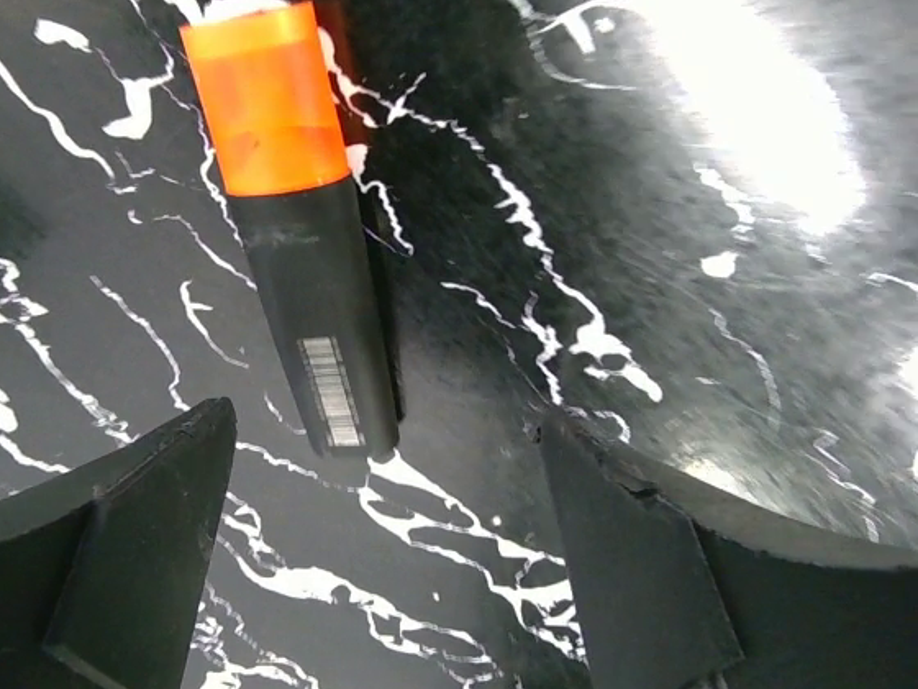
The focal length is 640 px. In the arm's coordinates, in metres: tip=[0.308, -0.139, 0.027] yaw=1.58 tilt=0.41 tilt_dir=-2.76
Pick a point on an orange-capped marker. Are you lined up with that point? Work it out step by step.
Orange-capped marker: at (256, 64)
Where the gripper would land: (393, 395)
Gap right in the picture ≈ -0.025 m
Gap up in the picture ≈ 0.075 m
Picture right, in the arm's axes = (cos(yaw), sin(yaw)) = (cos(1.58), sin(1.58)) = (-0.009, 1.000)
Picture up, in the arm's axes = (-sin(yaw), cos(yaw)) = (-1.000, -0.009)
Move = gap right * picture right + gap up * picture up = -0.025 * (-0.009, 1.000) + 0.075 * (-1.000, -0.009) = (-0.075, -0.026) m
New position = tip + move = (0.308, -0.139) + (-0.075, -0.026) = (0.233, -0.165) m
Distance to move = sqrt((-0.075)^2 + (-0.026)^2) = 0.079 m
Lined up (within 0.02 m)? 0.079 >= 0.02, so no
